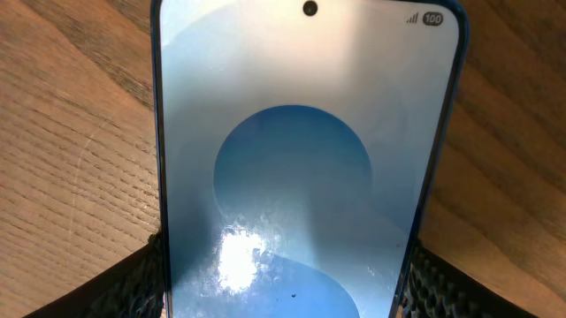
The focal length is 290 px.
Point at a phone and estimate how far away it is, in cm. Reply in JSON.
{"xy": [305, 85], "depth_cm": 7.1}
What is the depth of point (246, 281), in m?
0.089
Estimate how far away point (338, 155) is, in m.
0.077
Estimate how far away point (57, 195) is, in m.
0.091
